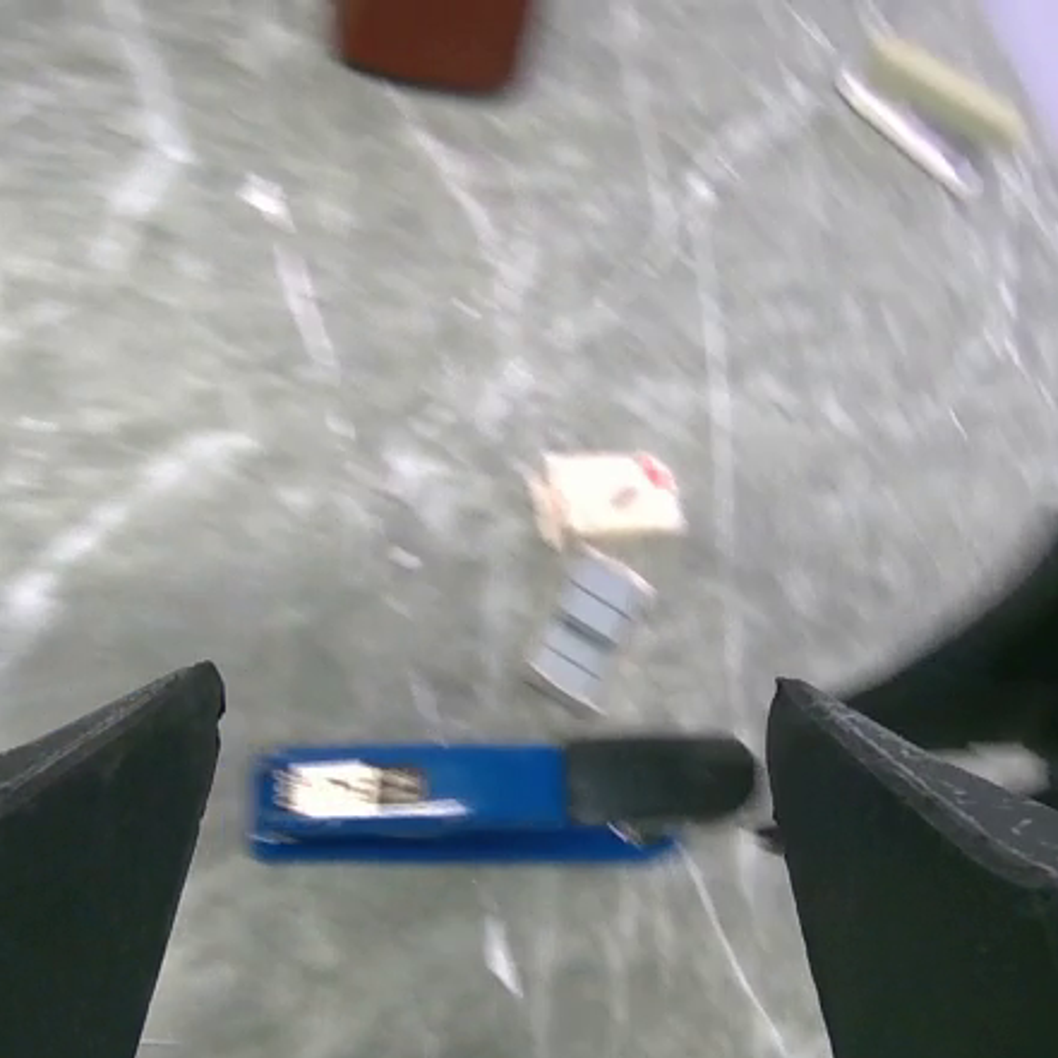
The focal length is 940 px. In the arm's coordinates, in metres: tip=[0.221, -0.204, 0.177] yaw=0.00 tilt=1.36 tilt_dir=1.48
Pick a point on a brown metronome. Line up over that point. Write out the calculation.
Brown metronome: pixel (454, 46)
Going straight down, the gripper lands at: (283, 859)
Error right in the image ≈ 0.022 m
Error up in the image ≈ 0.350 m
Image right, in the arm's axes = (cos(yaw), sin(yaw)) = (cos(0.00), sin(0.00)) = (1.000, 0.000)
Image up, in the arm's axes = (-sin(yaw), cos(yaw)) = (0.000, 1.000)
Move = error right · image right + error up · image up = 0.022 · (1.000, 0.000) + 0.350 · (0.000, 1.000) = (0.022, 0.350) m
Goal = tip + move = (0.221, -0.204) + (0.022, 0.350) = (0.243, 0.146) m
Distance to move = √(0.022² + 0.350²) = 0.351 m
Lined up already (within 0.02 m)? 0.351 ≥ 0.02, so no
